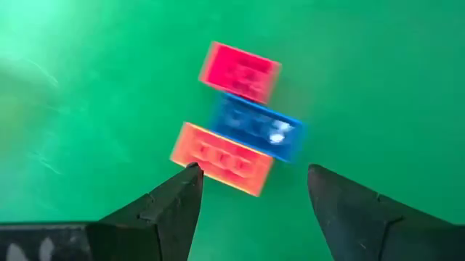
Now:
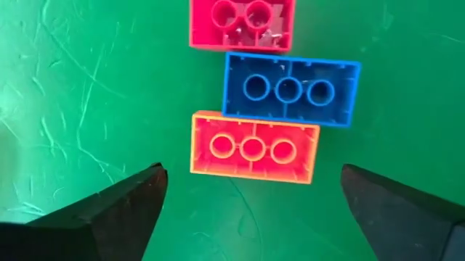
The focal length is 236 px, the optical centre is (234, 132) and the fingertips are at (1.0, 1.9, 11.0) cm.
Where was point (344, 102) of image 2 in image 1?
[290, 146]
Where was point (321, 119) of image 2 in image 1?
[274, 153]
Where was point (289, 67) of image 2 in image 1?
[260, 113]
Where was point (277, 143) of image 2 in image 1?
[241, 161]
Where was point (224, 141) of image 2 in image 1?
[204, 148]
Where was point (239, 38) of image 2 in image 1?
[233, 86]
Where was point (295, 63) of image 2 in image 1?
[264, 111]
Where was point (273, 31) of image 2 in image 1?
[257, 88]
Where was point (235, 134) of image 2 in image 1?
[214, 146]
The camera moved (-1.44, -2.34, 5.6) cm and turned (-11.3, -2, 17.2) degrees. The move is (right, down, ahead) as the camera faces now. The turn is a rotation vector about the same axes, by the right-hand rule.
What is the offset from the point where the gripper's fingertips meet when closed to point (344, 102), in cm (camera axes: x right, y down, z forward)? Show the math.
Same point in image 1: (290, 146)
Lens distortion: small
Without the rotation = (290, 146) rotated by (11.3, 2, -17.2) degrees = (294, 81)
Shift in x = 294 - 344 = -50 px
Pixels from centre = 294 - 234 = 60 px
Depth = (focal length * move right - pixels from centre * move ahead) / shift = (236 * (-1.44) - 60 * 5.6) / (-50) = (-339.84 - 336) / (-50) = -675.84 / (-50) = 13.5 cm
Right of the camera = (x - centre x) * depth / focal length = (344 - 234) * 13.5 / 236 = 6.3 cm
Down from the camera = (y - centre y) * depth / focal length = (102 - 132) * 13.5 / 236 = -1.7 cm
From the fingertips = (right, down, depth) - fingertips = (6.3, -1.7, 13.5) - (1.0, 1.9, 11.0) = (5.3, -3.6, 2.5) cm
Between the fingers? no
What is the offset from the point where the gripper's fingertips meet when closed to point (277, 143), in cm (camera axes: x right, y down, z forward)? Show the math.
Same point in image 1: (241, 161)
Lens distortion: small
Without the rotation = (241, 161) rotated by (11.3, 2, -17.2) degrees = (250, 110)
Shift in y = 110 - 143 = -33 px
Pixels from centre = 110 - 132 = -22 px
Depth = (focal length * move down - pixels from centre * move ahead) / shift = (236 * (-2.34) - (-22) * 5.6) / (-33) = (-552.24 - (-123.2)) / (-33) = -429.04 / (-33) = 13.0 cm
Right of the camera = (x - centre x) * depth / focal length = (277 - 234) * 13.0 / 236 = 2.4 cm
Down from the camera = (y - centre y) * depth / focal length = (143 - 132) * 13.0 / 236 = 0.6 cm
From the fingertips = (right, down, depth) - fingertips = (2.4, 0.6, 13.0) - (1.0, 1.9, 11.0) = (1.4, -1.3, 2.0) cm
Between the fingers? no
